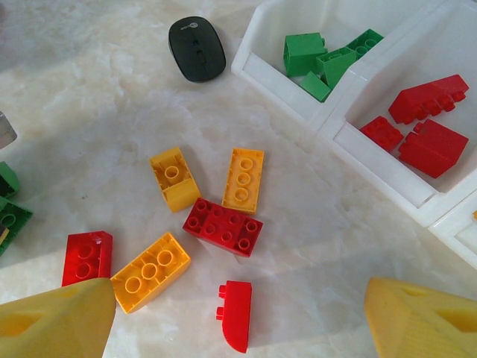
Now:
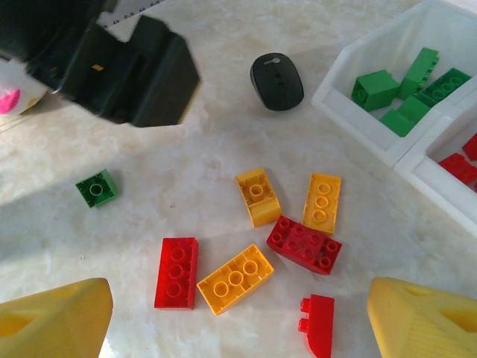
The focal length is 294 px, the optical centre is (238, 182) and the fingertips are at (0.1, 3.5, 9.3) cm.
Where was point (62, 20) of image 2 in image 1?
out of view
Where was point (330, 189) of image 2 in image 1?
[253, 165]
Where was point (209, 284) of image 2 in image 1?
[122, 280]
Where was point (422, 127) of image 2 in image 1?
[340, 90]
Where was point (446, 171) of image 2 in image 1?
[365, 136]
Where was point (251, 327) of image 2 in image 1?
[171, 320]
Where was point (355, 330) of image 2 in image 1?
[278, 310]
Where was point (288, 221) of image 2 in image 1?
[206, 204]
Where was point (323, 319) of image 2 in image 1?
[239, 306]
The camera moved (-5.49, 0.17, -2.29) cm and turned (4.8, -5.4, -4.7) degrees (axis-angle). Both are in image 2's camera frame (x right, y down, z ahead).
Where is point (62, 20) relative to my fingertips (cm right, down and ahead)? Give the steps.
Match in image 1: out of view, so can't triangulate
Estimated depth ≈ 15.2 cm
Right of the camera ≈ -9.3 cm
Down from the camera ≈ -8.5 cm
Offset = (right, down, depth) - fingertips = (-9.3, -8.5, 15.2) - (0.1, 3.5, 9.3) = (-9.4, -12.0, 5.9) cm
Between the fingers? no
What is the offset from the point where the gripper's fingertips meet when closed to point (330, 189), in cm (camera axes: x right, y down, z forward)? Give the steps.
Match in image 1: (253, 165)
Lens distortion: small
Without the rotation = (253, 165) rotated by (-4.8, 5.4, 4.7) degrees = (281, 192)
Disparity in x = 281 - 330 = -49 px
Pixels from centre = 281 - 238 = 43 px
Depth = (focal length * move right - pixels from centre * move ahead) / disparity = (294 * (-5.49) - 43 * (-2.29)) / (-49) = (-1614.06 - (-98.47)) / (-49) = -1515.59 / (-49) = 30.9 cm
Right of the camera = (x - centre x) * depth / focal length = (330 - 238) * 30.9 / 294 = 9.7 cm
Down from the camera = (y - centre y) * depth / focal length = (189 - 182) * 30.9 / 294 = 0.7 cm
Offset = (right, down, depth) - fingertips = (9.7, 0.7, 30.9) - (0.1, 3.5, 9.3) = (9.6, -2.8, 21.6) cm
Between the fingers? no
